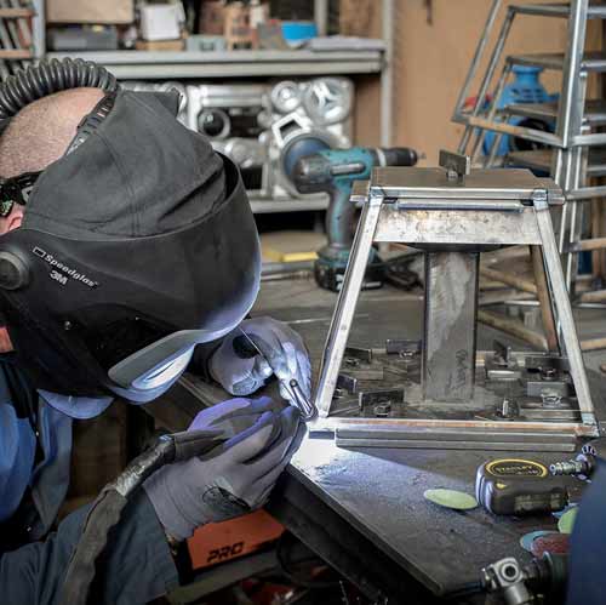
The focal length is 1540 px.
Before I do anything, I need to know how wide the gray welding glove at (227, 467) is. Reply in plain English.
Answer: It measures about 0.12m.
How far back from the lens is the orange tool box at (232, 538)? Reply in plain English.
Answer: Close to 2.41m.
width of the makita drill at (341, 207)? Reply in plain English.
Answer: Close to 0.20m.
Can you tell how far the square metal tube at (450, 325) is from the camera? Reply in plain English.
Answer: Looks like 1.91m.
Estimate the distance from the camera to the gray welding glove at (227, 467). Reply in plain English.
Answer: About 1.79m from the camera.
